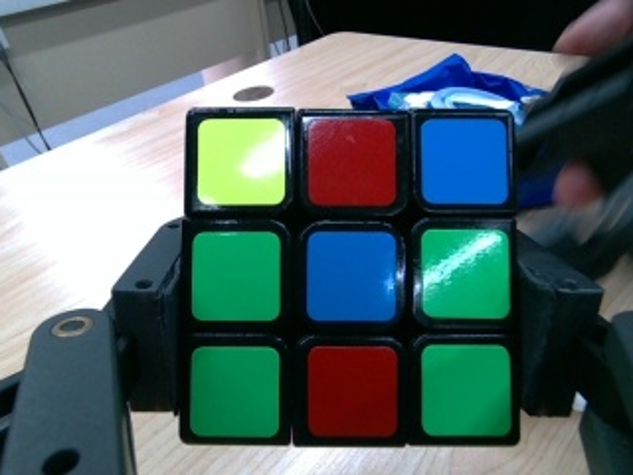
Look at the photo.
Query: What is the direct line distance between the surface at (x=14, y=357) and the scrambled puzzle cube @ (x=351, y=272), in cm? Round it.
Result: 23
Query: the surface at (x=489, y=248) vs the surface at (x=14, y=357), which is further away
Result: surface at (x=14, y=357)
Query: is the camera less than 79 cm away from the surface at (x=109, y=58)
Result: no
Query: How far back from the lens is the scrambled puzzle cube @ (x=351, y=272), in cm? Round it.
Result: 8
Query: At what distance from the camera does the surface at (x=546, y=321) appear, in cm? Round it.
Result: 7
